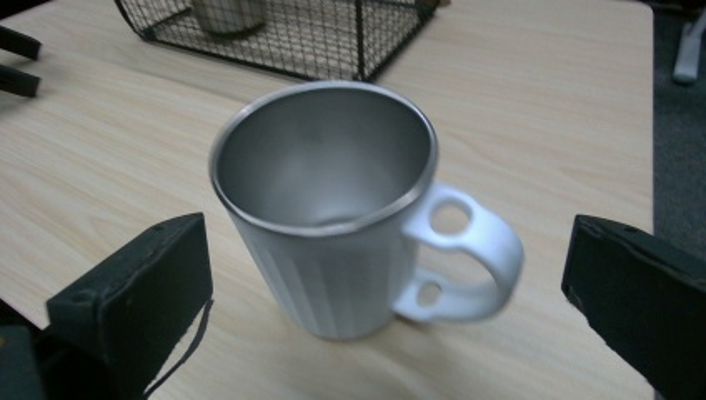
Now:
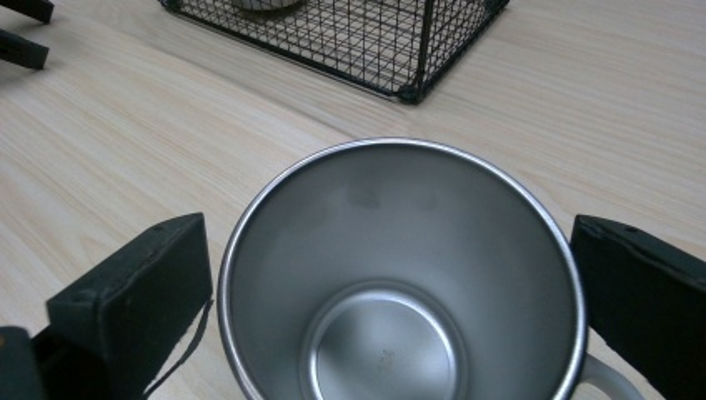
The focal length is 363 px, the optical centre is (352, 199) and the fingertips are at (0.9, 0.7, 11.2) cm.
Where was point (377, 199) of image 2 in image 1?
[320, 136]
